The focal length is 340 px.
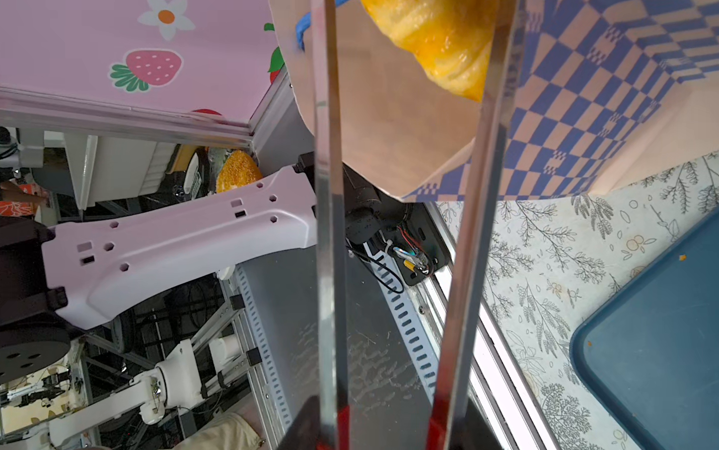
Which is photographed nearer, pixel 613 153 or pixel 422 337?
pixel 613 153

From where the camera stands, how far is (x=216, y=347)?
2.889 ft

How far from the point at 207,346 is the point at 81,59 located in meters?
0.664

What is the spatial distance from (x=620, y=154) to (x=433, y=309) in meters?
0.262

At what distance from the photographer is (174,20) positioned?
1.572ft

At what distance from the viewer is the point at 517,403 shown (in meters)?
0.355

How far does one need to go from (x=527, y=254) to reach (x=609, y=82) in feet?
0.722

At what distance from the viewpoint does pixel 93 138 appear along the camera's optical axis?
1.928ft

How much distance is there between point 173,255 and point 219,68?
410 mm

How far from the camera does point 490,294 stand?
0.373 m

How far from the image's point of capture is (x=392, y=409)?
0.474 m

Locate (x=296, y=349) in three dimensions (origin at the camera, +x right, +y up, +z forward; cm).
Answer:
(-11.4, -21.4, 63.2)

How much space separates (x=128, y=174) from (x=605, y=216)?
2.709 ft

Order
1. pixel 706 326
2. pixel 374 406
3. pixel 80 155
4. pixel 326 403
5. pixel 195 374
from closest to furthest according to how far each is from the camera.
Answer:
pixel 326 403 → pixel 706 326 → pixel 374 406 → pixel 80 155 → pixel 195 374

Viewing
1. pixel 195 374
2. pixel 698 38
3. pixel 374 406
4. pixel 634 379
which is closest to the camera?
pixel 698 38

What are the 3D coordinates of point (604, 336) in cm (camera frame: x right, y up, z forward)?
(22.3, -9.5, 29.2)

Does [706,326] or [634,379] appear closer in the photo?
[706,326]

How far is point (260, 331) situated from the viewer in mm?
720

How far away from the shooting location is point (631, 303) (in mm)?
277

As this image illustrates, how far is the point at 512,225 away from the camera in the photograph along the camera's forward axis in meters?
0.351

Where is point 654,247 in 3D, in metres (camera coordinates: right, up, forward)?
(0.248, -0.018, 0.268)

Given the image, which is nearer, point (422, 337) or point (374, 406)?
point (422, 337)

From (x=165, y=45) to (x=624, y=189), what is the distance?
589 millimetres
